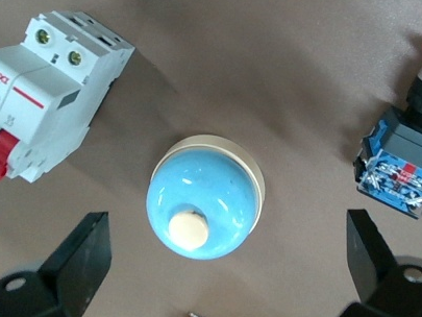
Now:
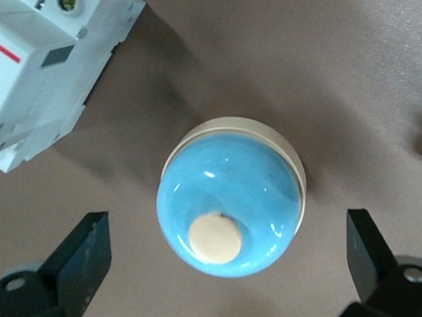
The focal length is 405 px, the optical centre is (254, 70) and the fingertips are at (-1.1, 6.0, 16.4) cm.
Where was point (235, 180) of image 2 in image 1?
[205, 185]
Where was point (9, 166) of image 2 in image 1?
[34, 177]
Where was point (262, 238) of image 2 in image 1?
[226, 229]
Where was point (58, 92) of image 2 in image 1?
[70, 121]
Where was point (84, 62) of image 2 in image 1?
[88, 97]
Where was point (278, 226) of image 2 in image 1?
[239, 219]
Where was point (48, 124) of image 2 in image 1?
[62, 145]
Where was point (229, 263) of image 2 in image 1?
[201, 248]
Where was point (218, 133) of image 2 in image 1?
[193, 149]
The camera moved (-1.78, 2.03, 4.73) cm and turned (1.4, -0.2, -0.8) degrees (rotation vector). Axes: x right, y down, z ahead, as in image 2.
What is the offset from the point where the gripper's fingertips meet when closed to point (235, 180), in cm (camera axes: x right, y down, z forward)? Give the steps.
Same point in image 1: (205, 185)
Lens distortion: small
With the camera's turn undone = (205, 185) rotated by (-1.4, 0.2, 0.8) degrees = (204, 195)
Parallax in x = 204 - 235 = -31 px
Pixels from centre = 204 - 254 = -50 px
Depth = (focal length * move right - pixels from centre * move ahead) / parallax = (405 * (-1.78) - (-50) * 4.73) / (-31) = (-720.9 - (-236.5)) / (-31) = -484.4 / (-31) = 15.6 cm
Right of the camera = (x - centre x) * depth / focal length = (235 - 254) * 15.6 / 405 = -0.7 cm
Down from the camera = (y - centre y) * depth / focal length = (180 - 70) * 15.6 / 405 = 4.2 cm
Offset = (right, down, depth) - fingertips = (-0.7, 4.2, 15.6) - (-1.1, 6.0, 16.4) = (0.4, -1.8, -0.8) cm
Between the fingers? no
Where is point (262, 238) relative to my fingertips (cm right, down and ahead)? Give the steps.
Same point in image 1: (226, 229)
Lens distortion: small
With the camera's turn undone = (226, 229) rotated by (-1.4, 0.2, 0.8) degrees = (225, 240)
Parallax in x = 225 - 262 = -37 px
Pixels from centre = 225 - 254 = -29 px
Depth = (focal length * move right - pixels from centre * move ahead) / parallax = (405 * (-1.78) - (-29) * 4.73) / (-37) = (-720.9 - (-137.17)) / (-37) = -583.73 / (-37) = 15.8 cm
Right of the camera = (x - centre x) * depth / focal length = (262 - 254) * 15.8 / 405 = 0.3 cm
Down from the camera = (y - centre y) * depth / focal length = (238 - 70) * 15.8 / 405 = 6.6 cm
Offset = (right, down, depth) - fingertips = (0.3, 6.6, 15.8) - (-1.1, 6.0, 16.4) = (1.4, 0.6, -0.6) cm
Between the fingers? yes
